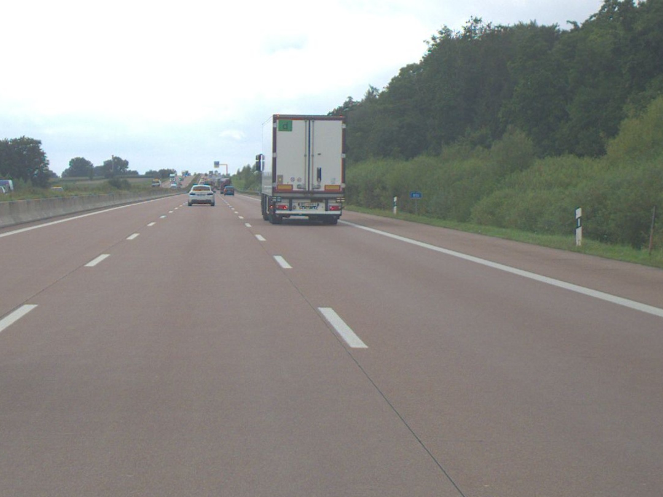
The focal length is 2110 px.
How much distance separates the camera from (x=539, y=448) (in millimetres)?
12471

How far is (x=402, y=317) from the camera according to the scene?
78.4ft

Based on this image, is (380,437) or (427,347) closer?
(380,437)

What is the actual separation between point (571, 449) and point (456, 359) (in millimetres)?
6192

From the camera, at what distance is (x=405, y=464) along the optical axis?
11.6 metres

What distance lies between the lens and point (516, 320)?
77.6 feet

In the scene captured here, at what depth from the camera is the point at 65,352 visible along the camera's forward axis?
61.2 ft

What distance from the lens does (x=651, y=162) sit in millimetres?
69623

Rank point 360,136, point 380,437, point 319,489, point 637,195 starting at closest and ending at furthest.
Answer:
point 319,489 → point 380,437 → point 637,195 → point 360,136

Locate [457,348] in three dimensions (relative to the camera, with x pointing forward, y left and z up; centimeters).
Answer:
(1973, -117, -92)

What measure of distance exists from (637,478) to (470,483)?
955mm

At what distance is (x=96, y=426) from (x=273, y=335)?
7.99 meters

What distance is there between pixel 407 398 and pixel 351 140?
58888mm

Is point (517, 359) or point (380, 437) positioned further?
point (517, 359)

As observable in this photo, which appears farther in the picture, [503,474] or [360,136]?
[360,136]

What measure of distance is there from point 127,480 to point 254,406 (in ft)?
12.2

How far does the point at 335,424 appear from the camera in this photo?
1344 cm

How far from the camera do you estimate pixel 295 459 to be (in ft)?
38.5

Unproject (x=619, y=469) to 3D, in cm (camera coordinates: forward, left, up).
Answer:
(1152, -156, -119)

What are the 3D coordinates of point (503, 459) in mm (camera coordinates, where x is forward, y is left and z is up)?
(11888, -962, -1175)

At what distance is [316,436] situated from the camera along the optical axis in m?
12.8

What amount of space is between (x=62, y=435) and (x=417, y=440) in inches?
83.8

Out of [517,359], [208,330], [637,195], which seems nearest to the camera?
[517,359]
